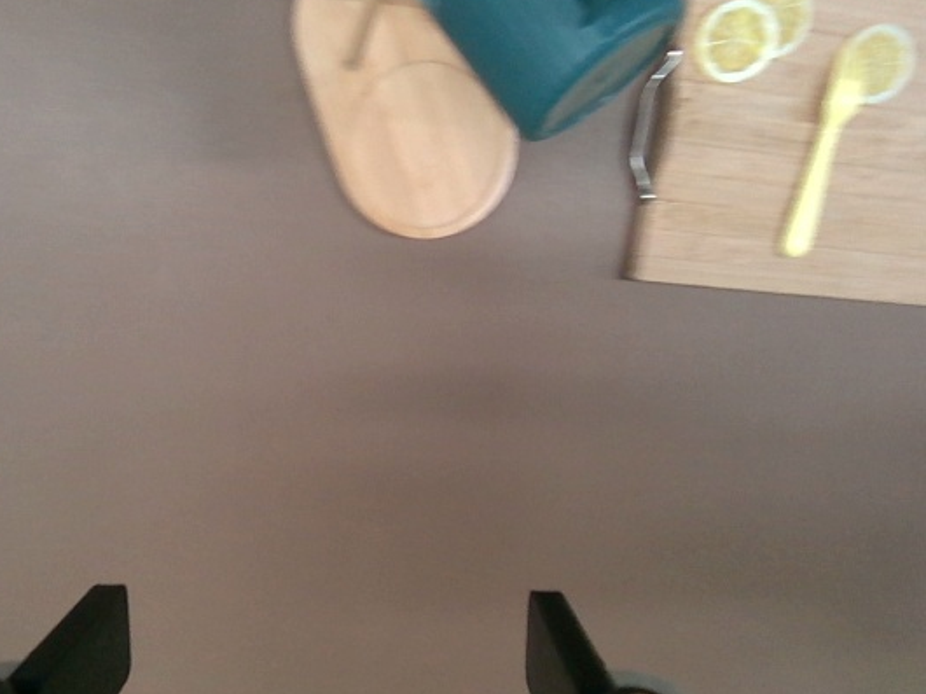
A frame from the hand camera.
1. Which direction and how far sideways to align the fingertips with the cup seen at x=533, y=25 in cm? Positive means left.
-7.1
2. Estimate the distance between the camera and the cup seen at x=533, y=25. Give it in cm.
25.2
3. image from the wrist: is it up or down to get on the cup seen at x=533, y=25
up
